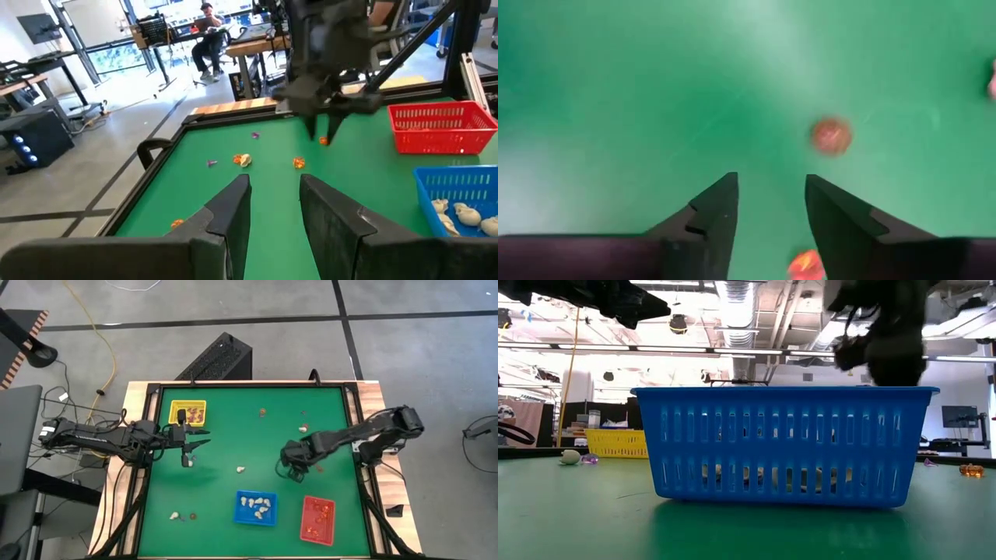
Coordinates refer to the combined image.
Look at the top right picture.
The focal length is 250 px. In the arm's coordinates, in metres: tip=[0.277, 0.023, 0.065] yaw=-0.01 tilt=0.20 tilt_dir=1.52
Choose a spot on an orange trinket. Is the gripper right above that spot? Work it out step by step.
Orange trinket: at (831, 134)
Going straight down, the gripper lands at: (764, 155)
Offset right in the picture: about 0.045 m
Offset up in the picture: about 0.014 m
Picture right, in the arm's axes = (cos(yaw), sin(yaw)) = (cos(-0.01), sin(-0.01)) = (1.000, -0.010)
Picture up, in the arm's axes = (-sin(yaw), cos(yaw)) = (0.010, 1.000)
Move = offset right * picture right + offset up * picture up = 0.045 * (1.000, -0.010) + 0.014 * (0.010, 1.000) = (0.045, 0.014) m
Target = tip + move = (0.277, 0.023) + (0.045, 0.014) = (0.322, 0.037) m
Distance to move = sqrt(0.045^2 + 0.014^2) = 0.047 m
Lined up (within 0.02 m)? 0.047 >= 0.02, so no
